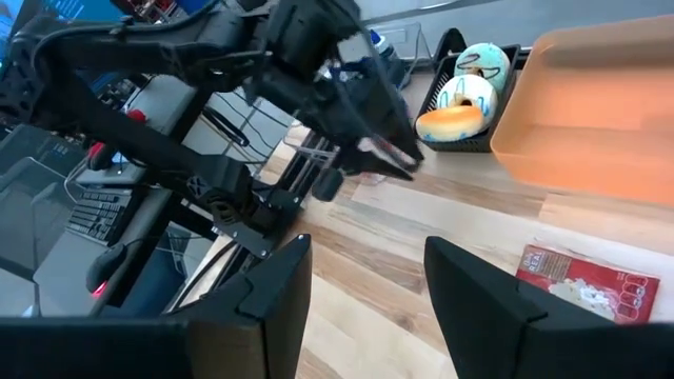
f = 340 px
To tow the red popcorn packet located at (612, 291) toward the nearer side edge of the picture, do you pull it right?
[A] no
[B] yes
B

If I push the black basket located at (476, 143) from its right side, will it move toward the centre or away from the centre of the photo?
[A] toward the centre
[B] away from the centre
A

